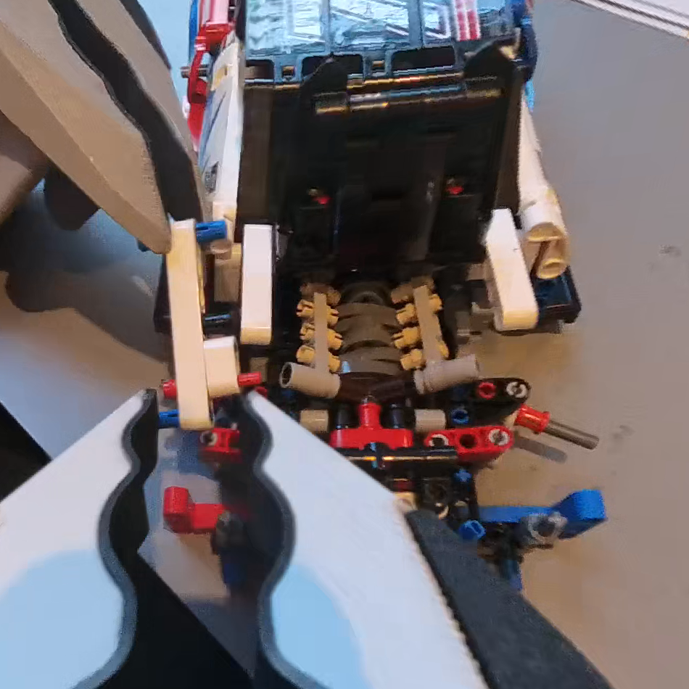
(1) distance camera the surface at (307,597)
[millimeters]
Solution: It's roughly 76 mm from the lens.
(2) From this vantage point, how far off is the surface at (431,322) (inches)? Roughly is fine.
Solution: Around 7 in.
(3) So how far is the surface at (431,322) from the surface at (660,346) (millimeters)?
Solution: Approximately 92 mm.
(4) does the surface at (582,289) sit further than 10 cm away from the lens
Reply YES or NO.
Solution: YES
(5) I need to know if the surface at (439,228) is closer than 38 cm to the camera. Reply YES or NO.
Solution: YES
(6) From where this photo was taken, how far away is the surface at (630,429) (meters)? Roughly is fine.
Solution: The surface at (630,429) sits about 0.21 m away.
